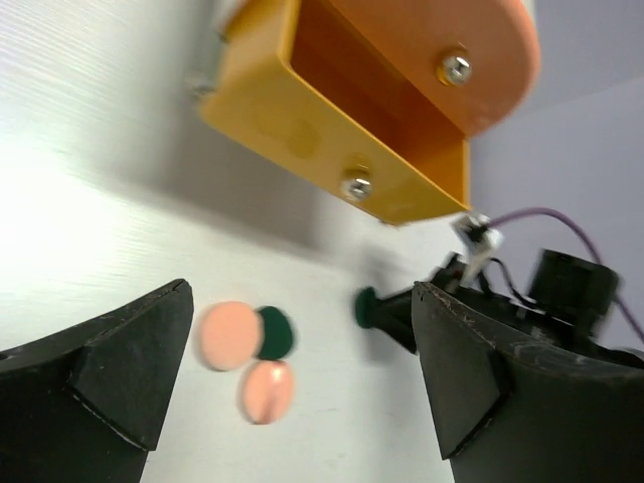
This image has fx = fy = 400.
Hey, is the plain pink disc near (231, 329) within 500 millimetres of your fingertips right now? yes
